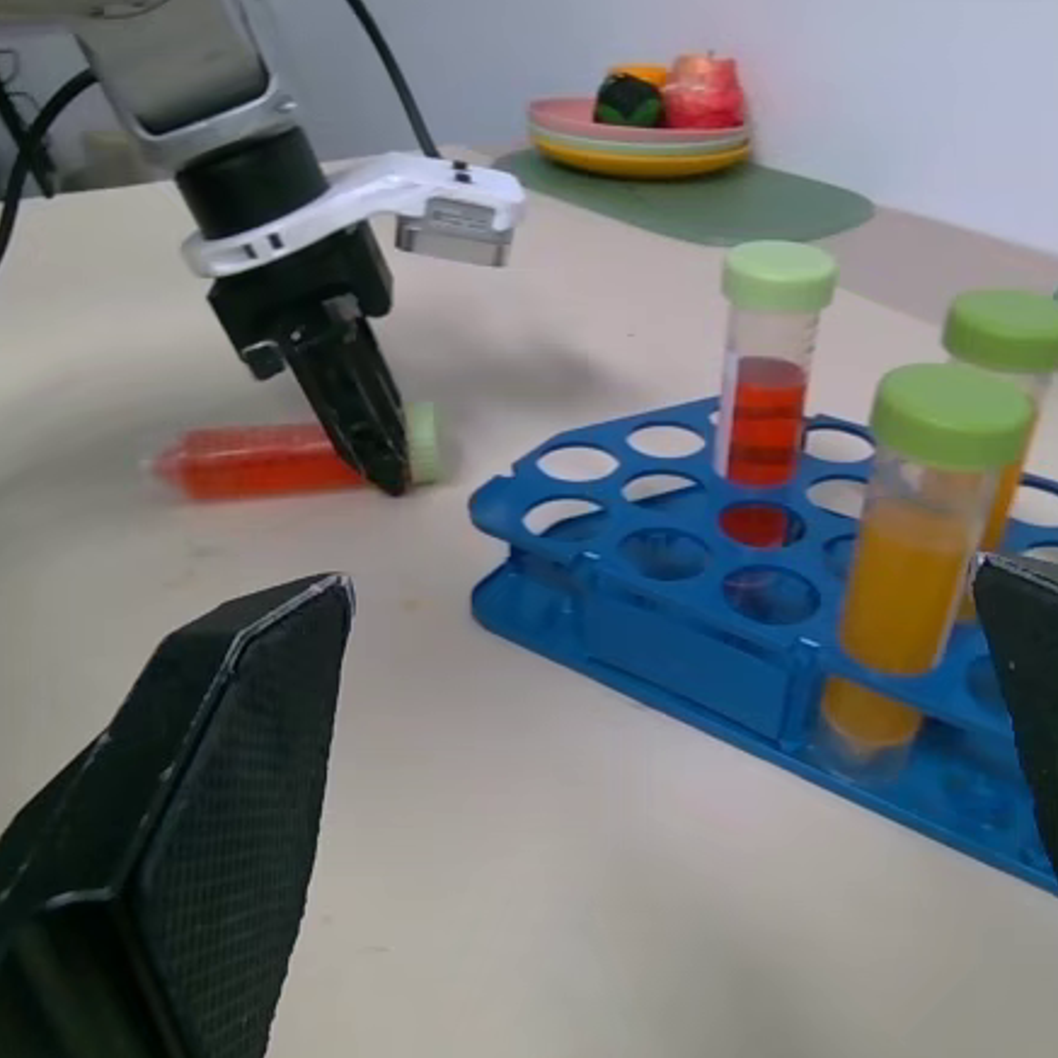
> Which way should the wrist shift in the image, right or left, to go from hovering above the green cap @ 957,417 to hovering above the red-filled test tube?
left
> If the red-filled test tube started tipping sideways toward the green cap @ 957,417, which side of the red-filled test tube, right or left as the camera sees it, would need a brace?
right
